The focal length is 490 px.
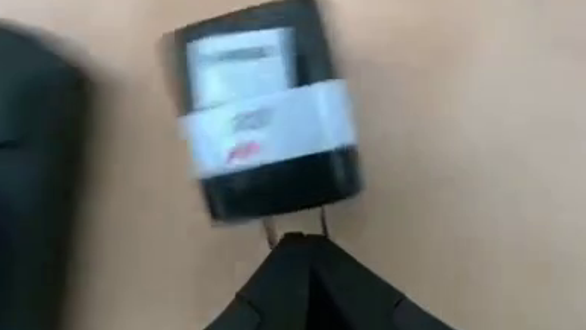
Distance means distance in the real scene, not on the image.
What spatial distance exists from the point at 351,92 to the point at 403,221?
0.113 ft

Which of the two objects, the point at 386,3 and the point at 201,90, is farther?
the point at 386,3

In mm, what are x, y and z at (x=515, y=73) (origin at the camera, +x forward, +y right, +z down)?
(118, 52, -21)

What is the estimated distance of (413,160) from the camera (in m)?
0.12

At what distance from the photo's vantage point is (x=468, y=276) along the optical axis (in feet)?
0.38

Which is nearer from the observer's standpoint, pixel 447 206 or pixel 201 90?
pixel 201 90

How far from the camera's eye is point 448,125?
120mm

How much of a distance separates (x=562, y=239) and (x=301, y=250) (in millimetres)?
60

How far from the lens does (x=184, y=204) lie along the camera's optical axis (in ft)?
0.43

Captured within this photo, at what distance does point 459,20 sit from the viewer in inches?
4.81

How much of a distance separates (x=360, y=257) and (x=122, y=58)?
8.7 cm

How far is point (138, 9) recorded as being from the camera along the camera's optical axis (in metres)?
0.14

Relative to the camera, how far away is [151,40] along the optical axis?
139 millimetres

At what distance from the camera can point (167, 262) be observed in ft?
0.43

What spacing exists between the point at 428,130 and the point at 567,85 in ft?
0.10

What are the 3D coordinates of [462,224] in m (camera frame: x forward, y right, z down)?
(0.117, 0.039, 0.014)

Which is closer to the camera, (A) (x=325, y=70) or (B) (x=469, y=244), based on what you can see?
(A) (x=325, y=70)

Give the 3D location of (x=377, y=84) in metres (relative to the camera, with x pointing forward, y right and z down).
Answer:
(0.125, 0.021, -0.020)

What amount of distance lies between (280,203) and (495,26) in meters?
0.07

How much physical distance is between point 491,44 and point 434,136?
25 millimetres

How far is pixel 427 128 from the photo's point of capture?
0.397ft
